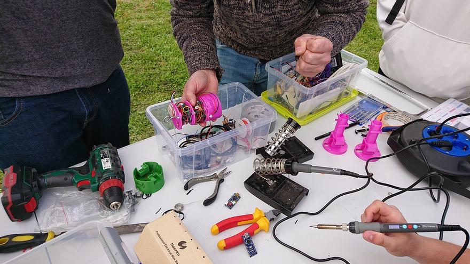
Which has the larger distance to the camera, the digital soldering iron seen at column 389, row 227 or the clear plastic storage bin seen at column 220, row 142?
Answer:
the clear plastic storage bin
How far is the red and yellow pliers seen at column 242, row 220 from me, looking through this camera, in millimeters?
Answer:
634 mm
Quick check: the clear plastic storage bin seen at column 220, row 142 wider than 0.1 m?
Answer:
yes
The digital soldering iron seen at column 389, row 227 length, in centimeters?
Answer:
23.1 cm
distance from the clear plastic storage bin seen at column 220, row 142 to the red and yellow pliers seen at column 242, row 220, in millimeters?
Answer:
170 mm
